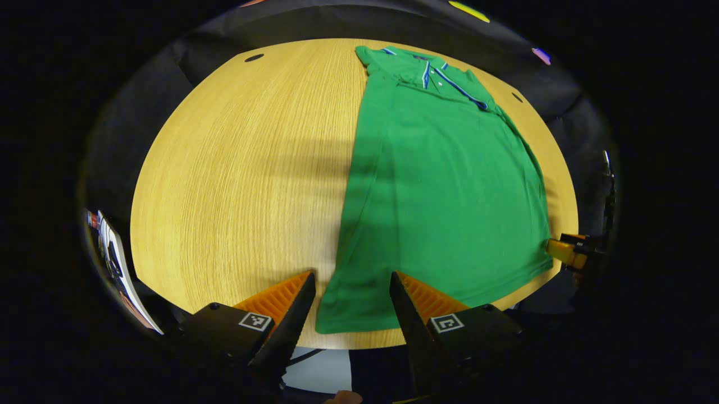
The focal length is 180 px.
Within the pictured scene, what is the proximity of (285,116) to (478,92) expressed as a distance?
1.251ft

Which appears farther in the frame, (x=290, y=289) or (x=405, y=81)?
(x=405, y=81)

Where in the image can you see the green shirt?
[449,191]

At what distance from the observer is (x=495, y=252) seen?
0.157 m

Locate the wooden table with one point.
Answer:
(236, 179)

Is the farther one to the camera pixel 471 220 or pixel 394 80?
pixel 394 80

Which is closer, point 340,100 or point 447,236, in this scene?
point 447,236

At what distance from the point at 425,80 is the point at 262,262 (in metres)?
0.397

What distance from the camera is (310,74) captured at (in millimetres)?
215

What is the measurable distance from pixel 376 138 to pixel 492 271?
0.220 metres

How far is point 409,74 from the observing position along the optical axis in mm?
243

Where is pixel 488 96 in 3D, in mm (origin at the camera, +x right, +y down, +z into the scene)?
(286, -270, 244)

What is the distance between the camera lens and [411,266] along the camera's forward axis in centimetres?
14.8

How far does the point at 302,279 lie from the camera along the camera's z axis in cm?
11.6

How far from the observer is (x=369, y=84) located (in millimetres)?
219

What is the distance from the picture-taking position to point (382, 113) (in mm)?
203

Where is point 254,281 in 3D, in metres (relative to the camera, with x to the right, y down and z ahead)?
(-0.093, 0.078, 0.128)

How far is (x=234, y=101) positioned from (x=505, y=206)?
42.7cm

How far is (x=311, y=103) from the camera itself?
188mm
